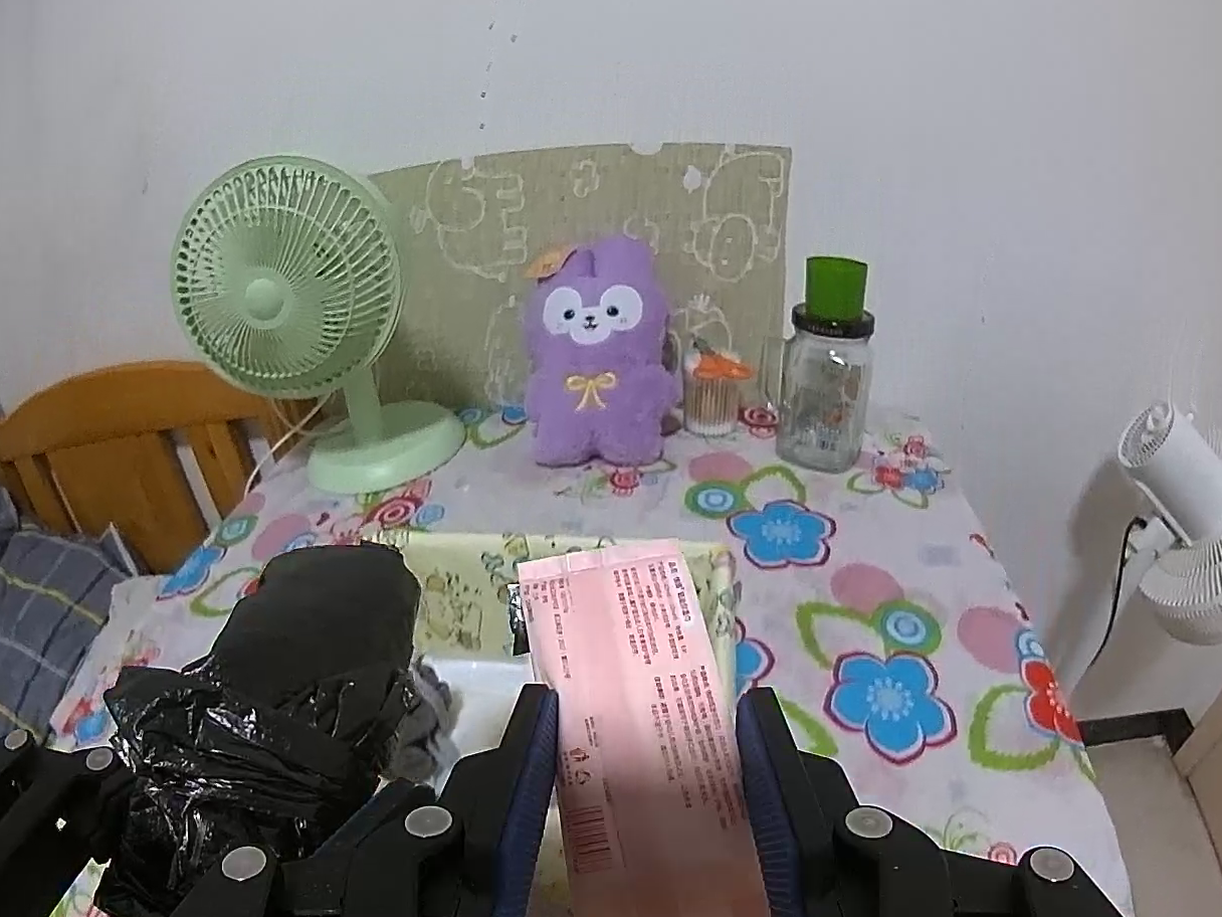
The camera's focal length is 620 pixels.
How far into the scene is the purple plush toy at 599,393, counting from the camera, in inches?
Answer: 20.7 in
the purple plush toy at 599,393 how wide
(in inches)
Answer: 4.8 in
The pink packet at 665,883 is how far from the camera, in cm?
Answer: 10.6 cm
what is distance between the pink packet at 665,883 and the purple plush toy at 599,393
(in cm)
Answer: 46.6 cm
